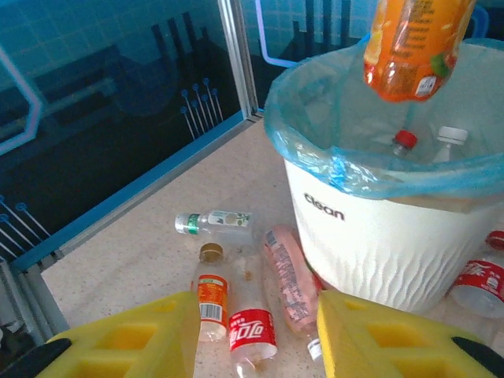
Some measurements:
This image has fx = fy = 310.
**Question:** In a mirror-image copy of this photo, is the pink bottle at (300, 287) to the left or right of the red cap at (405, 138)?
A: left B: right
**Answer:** B

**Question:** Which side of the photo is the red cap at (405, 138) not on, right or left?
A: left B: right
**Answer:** A

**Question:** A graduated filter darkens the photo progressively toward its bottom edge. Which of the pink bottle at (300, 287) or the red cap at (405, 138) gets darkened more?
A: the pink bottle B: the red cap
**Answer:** A

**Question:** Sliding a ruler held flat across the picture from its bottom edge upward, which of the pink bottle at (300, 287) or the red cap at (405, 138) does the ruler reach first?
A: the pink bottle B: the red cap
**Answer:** A

